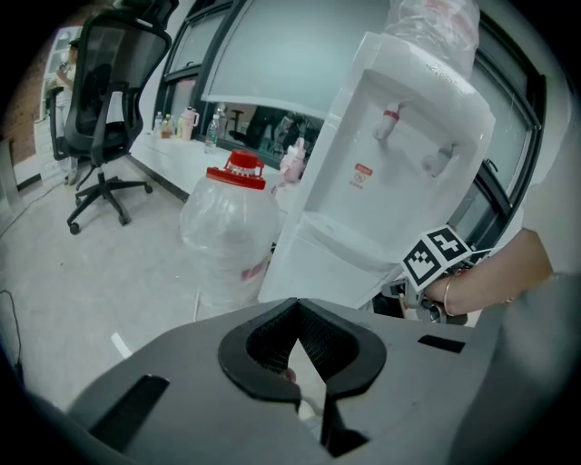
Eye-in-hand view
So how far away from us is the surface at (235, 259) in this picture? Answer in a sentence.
The distance between the lens and the surface at (235, 259) is 31.3 centimetres.

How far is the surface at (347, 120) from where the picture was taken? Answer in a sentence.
Relative to the camera, the surface at (347, 120) sits at a depth of 18.4 centimetres.

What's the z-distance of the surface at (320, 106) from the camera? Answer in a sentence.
In this image, the depth of the surface at (320, 106) is roughly 63.4 centimetres.

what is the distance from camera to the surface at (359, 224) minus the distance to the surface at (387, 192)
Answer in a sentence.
Measured from the camera, the surface at (359, 224) sits behind the surface at (387, 192) by 4.8 centimetres.

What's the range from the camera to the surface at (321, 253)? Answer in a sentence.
In this image, the depth of the surface at (321, 253) is roughly 30.6 centimetres.

